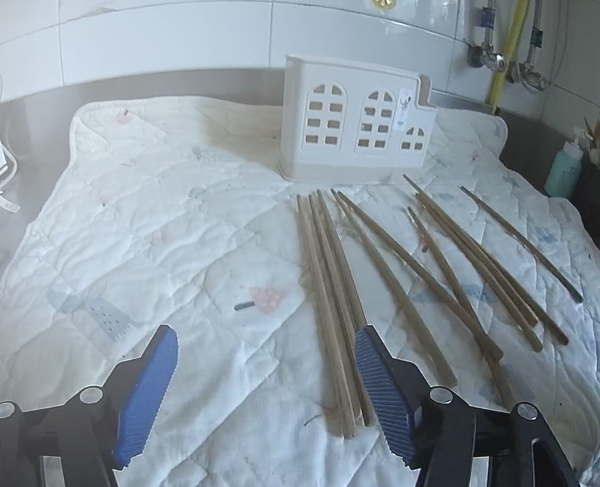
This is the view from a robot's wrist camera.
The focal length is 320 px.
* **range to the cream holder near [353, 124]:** 34.1 cm
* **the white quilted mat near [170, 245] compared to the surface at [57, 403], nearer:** The surface at [57, 403]
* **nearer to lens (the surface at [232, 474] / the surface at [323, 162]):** The surface at [232, 474]
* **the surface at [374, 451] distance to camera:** 14.1 cm
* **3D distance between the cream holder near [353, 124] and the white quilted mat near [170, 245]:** 23.2 cm
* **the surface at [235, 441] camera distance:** 13.8 cm
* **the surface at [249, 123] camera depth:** 44.2 cm
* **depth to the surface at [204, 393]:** 15.7 cm
